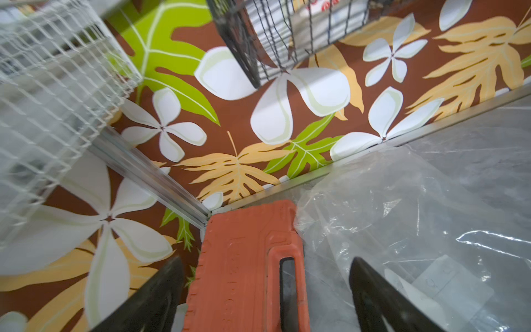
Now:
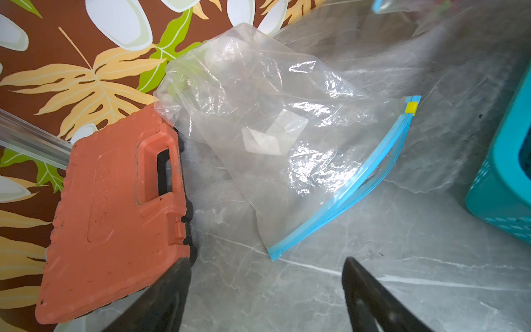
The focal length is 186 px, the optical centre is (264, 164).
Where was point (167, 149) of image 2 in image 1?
[291, 260]
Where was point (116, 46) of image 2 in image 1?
[261, 141]
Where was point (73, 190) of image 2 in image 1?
[206, 274]
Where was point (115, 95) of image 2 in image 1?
[245, 174]
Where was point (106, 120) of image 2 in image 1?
[231, 190]
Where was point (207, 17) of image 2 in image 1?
[346, 119]
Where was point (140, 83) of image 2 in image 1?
[267, 167]
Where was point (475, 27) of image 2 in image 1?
out of view
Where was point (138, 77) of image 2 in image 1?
[267, 162]
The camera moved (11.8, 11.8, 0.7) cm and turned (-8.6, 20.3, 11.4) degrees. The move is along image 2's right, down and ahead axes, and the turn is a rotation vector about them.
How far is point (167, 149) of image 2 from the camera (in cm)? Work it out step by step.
Match in image 1: (291, 260)
Lens distortion: small, but non-square pixels can throw off triangulation
Depth by eye ≈ 31.1 cm
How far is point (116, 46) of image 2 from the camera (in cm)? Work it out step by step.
Match in image 1: (261, 141)
Lens distortion: small, but non-square pixels can throw off triangulation
Depth by eye ≈ 33.7 cm
